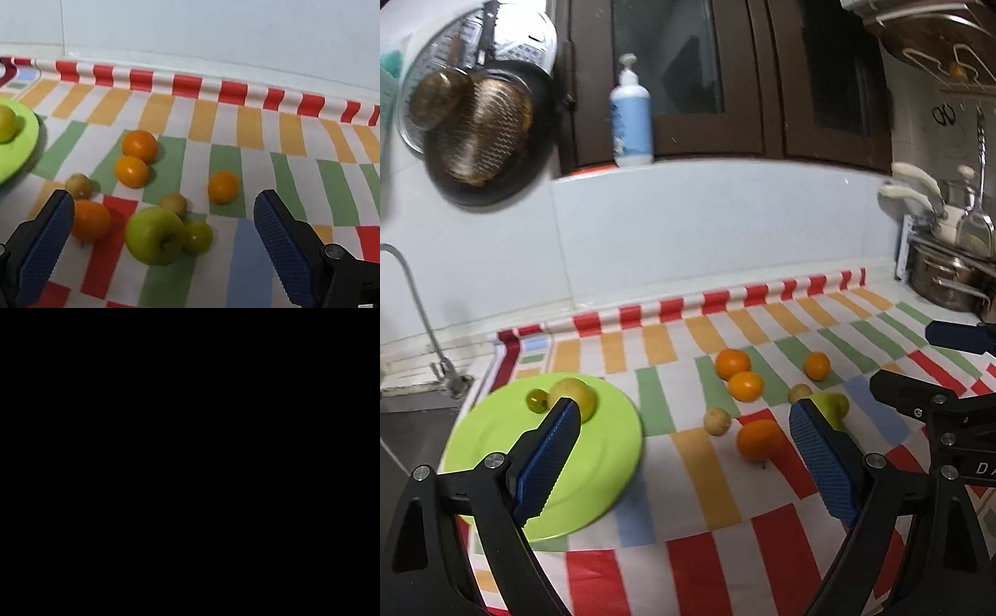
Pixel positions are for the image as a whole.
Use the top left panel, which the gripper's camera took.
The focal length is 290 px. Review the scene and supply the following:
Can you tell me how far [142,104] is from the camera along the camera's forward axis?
16.90 inches

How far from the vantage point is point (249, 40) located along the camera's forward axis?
16.14 inches

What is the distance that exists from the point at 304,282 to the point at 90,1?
46.3 centimetres

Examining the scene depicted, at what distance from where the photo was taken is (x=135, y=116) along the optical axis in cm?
40.2

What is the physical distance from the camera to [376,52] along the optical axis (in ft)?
1.277

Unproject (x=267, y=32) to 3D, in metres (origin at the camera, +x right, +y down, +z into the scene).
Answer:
(0.122, -0.182, 0.397)

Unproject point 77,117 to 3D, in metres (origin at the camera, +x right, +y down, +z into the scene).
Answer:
(-0.159, -0.049, 0.382)

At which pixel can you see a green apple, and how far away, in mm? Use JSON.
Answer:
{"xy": [155, 235], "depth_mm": 213}

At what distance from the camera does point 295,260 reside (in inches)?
3.20

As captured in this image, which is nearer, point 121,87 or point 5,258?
point 5,258

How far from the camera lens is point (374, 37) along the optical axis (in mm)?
373

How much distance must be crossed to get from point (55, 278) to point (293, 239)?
0.202 metres

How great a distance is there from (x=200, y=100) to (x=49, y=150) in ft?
0.805

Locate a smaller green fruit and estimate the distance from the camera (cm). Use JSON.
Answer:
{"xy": [197, 236], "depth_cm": 23.9}

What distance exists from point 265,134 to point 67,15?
0.374m

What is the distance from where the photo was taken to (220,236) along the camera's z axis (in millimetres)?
265

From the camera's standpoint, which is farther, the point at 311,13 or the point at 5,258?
the point at 311,13

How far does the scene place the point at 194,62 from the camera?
0.440m

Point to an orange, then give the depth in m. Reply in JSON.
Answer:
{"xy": [91, 218], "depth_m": 0.225}

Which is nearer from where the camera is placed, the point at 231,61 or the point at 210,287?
the point at 210,287
